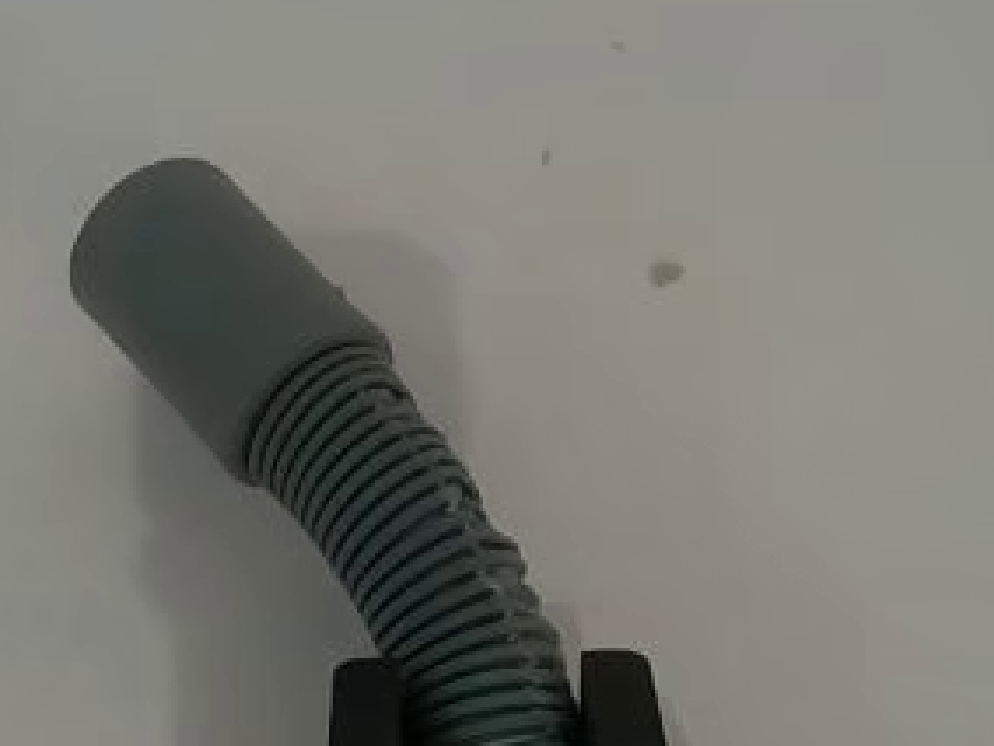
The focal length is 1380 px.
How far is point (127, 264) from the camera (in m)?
0.177
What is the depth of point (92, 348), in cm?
18.7
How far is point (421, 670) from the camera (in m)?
0.161
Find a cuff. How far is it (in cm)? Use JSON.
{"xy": [197, 288], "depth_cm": 17.4}
